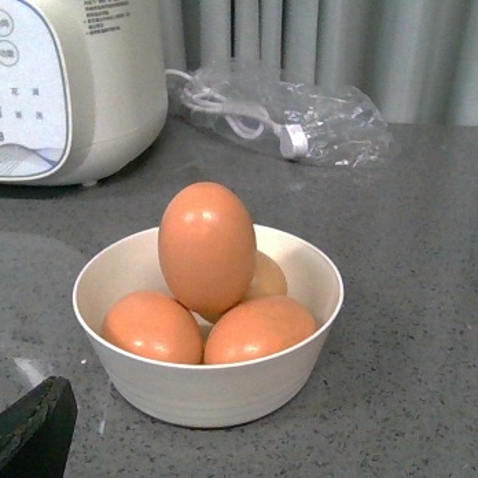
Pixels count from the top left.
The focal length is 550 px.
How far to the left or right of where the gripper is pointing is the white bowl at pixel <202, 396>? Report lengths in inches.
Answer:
The lateral offset of the white bowl at pixel <202, 396> from the gripper fingertips is 0.9 in to the left.
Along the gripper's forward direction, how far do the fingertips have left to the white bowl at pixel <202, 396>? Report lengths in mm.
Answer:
In the pointing direction, the distance still to close between the jaws and the white bowl at pixel <202, 396> is 80 mm.
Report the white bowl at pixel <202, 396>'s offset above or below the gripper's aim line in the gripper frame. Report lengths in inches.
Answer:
In the gripper frame, the vertical correction needed to align with the white bowl at pixel <202, 396> is 3.0 in down.
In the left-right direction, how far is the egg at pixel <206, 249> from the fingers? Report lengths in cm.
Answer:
Lining my fingers up with the egg at pixel <206, 249> takes a sideways move of 2.3 cm to the left.
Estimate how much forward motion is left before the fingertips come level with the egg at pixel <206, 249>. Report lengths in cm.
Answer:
The axial distance from the jaws to the egg at pixel <206, 249> is 12.3 cm.
